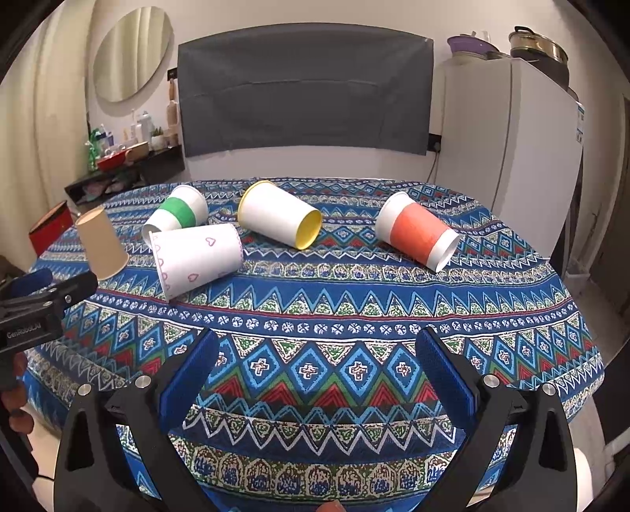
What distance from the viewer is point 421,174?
1.036m

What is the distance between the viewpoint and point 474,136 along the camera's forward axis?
2.209ft

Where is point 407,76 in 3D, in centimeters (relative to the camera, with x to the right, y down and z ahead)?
(40.9, -81.5, 76.8)

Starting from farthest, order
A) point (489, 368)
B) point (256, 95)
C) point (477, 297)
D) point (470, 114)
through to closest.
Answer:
point (256, 95) > point (470, 114) > point (477, 297) > point (489, 368)

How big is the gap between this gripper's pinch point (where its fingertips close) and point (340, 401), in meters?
0.065

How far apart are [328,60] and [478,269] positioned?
3.249ft

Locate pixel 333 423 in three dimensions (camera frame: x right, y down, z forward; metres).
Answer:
(0.013, 0.106, 0.133)

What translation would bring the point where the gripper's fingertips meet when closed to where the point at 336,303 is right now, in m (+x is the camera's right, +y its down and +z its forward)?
(0.021, 0.003, 0.099)

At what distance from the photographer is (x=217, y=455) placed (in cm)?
10.8

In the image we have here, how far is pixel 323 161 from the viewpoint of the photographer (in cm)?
101.7

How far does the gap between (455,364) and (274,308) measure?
172 mm

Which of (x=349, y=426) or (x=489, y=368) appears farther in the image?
(x=489, y=368)

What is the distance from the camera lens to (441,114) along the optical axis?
85.4 centimetres

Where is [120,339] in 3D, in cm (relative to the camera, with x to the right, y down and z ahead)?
(-18.7, 7.5, 17.0)

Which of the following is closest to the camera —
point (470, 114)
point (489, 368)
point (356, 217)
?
point (489, 368)

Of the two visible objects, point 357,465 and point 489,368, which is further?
point 489,368

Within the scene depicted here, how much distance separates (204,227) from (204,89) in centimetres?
100.7

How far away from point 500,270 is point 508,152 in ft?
1.782

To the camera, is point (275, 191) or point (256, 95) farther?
point (256, 95)

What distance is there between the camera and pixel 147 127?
0.846m

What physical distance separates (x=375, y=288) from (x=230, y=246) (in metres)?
0.153

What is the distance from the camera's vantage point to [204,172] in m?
1.042

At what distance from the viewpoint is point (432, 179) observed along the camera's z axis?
1.037 m

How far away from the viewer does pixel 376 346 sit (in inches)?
7.27

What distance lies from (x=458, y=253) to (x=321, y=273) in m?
0.206

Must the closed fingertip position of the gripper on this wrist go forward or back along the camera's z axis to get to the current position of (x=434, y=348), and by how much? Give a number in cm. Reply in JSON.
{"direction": "back", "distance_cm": 4.1}

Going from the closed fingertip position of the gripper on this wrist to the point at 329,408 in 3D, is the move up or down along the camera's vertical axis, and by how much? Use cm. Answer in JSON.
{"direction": "down", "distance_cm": 6.2}
